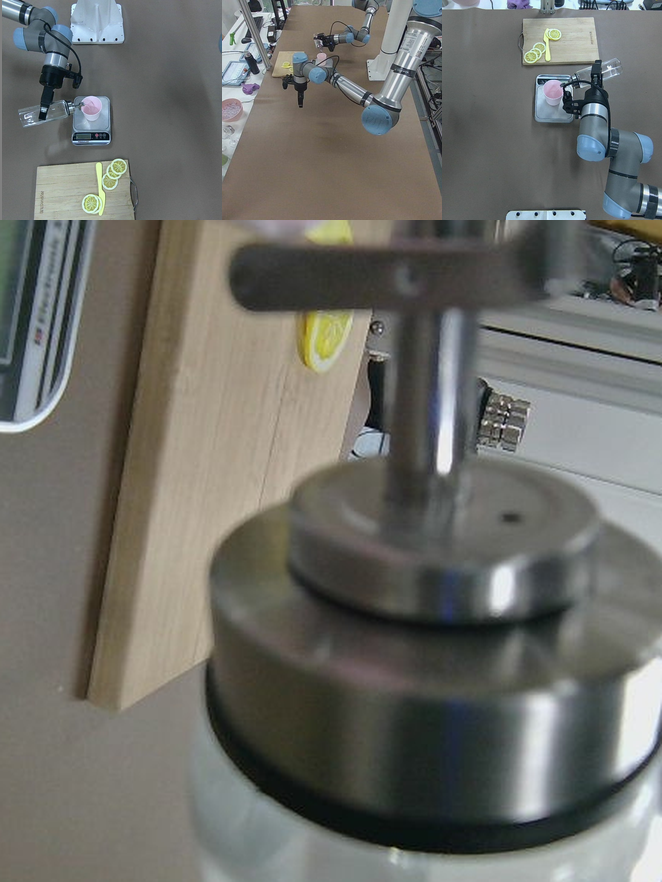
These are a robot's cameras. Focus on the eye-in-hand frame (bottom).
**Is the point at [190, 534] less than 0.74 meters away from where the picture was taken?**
Yes.

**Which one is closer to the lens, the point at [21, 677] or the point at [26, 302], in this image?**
The point at [26, 302].

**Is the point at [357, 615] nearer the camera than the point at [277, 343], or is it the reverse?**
The point at [357, 615].

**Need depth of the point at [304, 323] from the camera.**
0.364 meters.

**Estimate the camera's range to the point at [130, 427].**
0.274 meters.

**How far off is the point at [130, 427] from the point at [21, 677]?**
0.102 meters.

